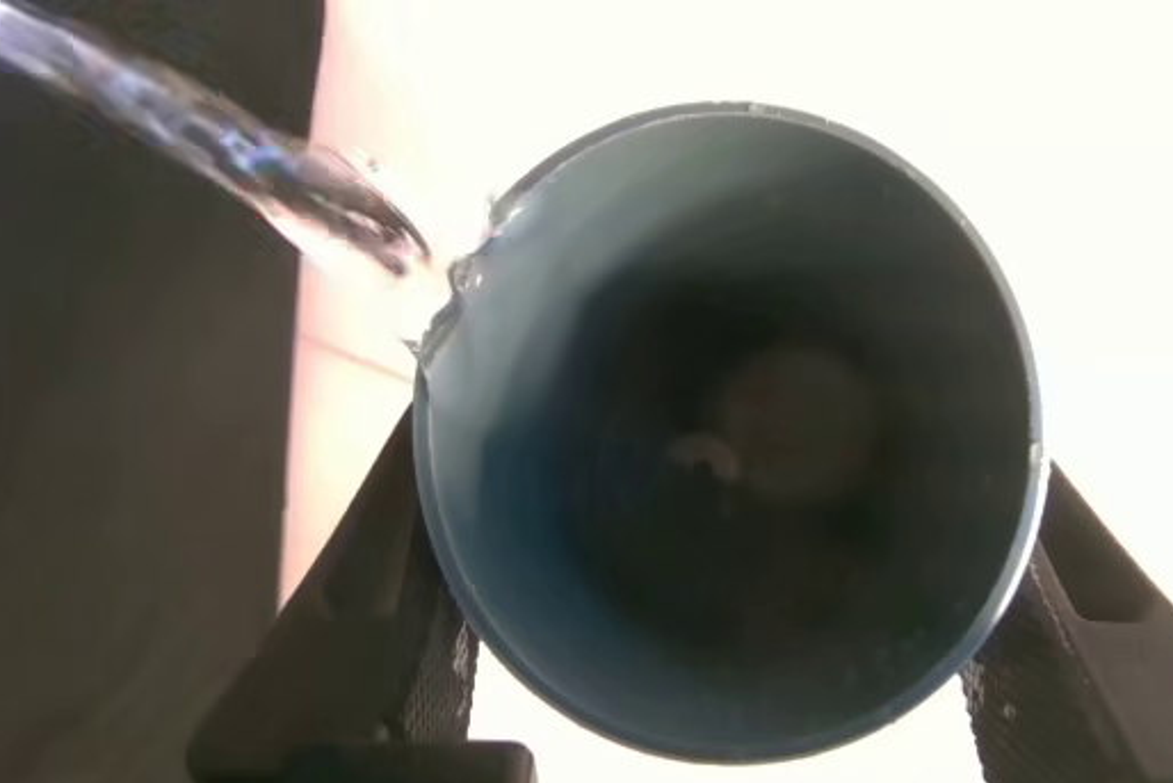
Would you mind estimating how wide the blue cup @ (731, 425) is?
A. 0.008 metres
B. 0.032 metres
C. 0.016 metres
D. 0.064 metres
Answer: D
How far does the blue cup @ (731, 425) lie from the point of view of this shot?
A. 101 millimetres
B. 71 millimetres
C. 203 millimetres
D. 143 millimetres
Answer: D
